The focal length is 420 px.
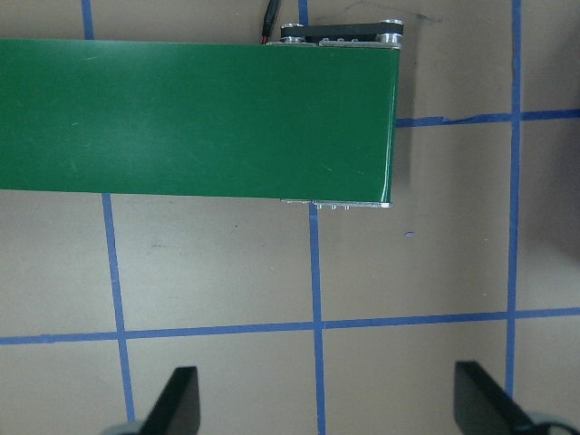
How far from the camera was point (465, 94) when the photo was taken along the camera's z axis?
48.3 cm

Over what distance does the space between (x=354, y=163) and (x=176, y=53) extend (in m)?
0.21

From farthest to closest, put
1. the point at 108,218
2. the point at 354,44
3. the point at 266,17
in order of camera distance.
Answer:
the point at 108,218 > the point at 266,17 > the point at 354,44

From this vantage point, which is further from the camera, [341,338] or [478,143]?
[341,338]

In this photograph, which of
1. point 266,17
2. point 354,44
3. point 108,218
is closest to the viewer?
point 354,44

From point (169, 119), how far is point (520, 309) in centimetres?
47.0

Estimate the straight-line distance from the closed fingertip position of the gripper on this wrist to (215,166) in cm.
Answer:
30.0

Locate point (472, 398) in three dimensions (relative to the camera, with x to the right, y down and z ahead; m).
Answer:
(0.055, 0.057, 0.130)

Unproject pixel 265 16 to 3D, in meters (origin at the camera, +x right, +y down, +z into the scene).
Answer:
(-0.033, -0.219, 0.463)

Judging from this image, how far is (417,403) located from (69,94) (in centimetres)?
54.2

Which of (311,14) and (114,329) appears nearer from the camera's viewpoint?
(311,14)

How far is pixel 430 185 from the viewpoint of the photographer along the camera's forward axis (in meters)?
0.50

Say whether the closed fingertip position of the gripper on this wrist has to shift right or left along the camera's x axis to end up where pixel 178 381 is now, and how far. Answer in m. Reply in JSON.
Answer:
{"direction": "left", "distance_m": 0.048}

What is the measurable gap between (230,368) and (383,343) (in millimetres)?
196

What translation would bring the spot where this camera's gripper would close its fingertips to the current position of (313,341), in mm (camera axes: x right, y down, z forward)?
(11, 99, 367)

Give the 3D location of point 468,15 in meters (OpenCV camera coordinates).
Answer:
(0.195, -0.224, 0.470)

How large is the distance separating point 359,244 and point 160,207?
0.24m

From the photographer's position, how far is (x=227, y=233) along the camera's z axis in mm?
507

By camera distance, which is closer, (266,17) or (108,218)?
(266,17)

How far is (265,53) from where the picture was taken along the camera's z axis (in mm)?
409

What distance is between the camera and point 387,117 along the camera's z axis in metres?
0.42

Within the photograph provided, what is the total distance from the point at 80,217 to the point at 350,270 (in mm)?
333

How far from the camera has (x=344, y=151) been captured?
0.42 m

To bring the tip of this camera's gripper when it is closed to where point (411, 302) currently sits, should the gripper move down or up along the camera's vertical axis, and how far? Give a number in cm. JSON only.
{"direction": "down", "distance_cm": 4.8}

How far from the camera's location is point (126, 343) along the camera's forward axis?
52.7 centimetres

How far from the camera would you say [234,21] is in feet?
1.54

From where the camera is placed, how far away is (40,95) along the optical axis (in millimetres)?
418
